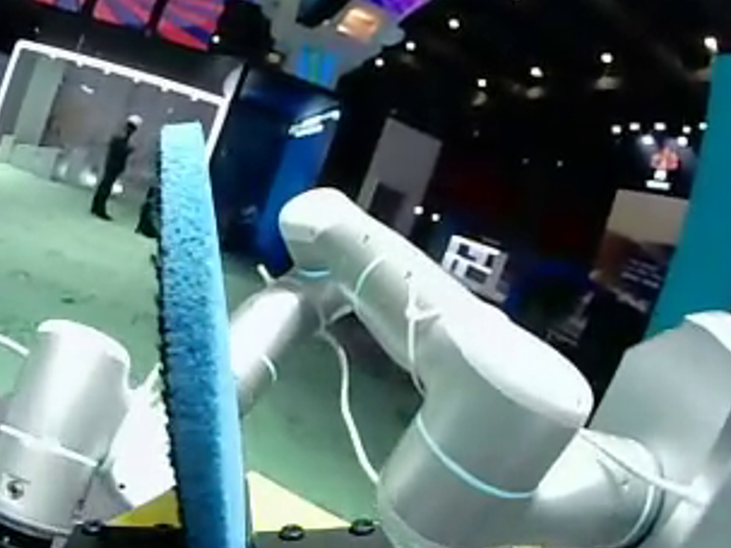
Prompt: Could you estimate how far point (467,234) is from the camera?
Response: Somewhere near 655.0 centimetres.

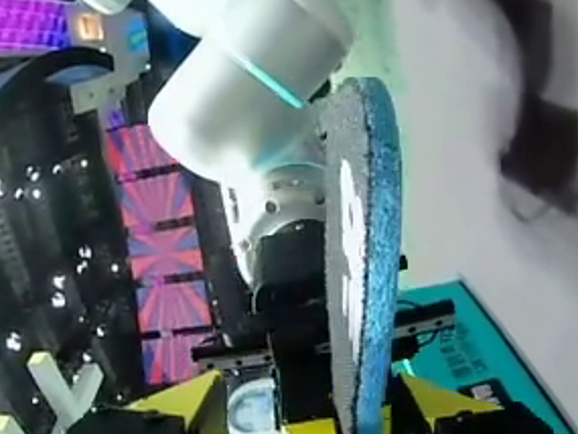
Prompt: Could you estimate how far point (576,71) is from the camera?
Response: Somewhere near 28.8 centimetres.

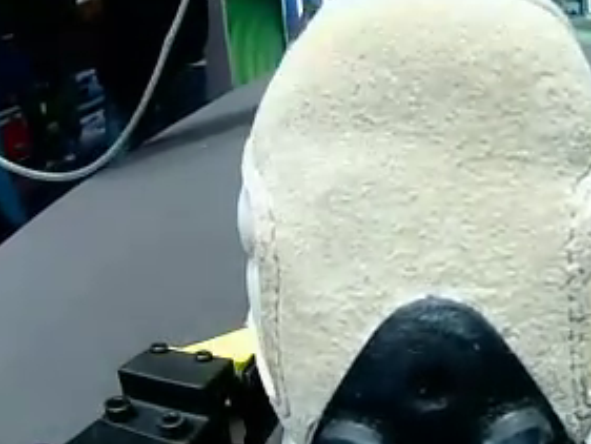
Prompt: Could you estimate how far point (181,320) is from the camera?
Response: Somewhere near 20.3 centimetres.

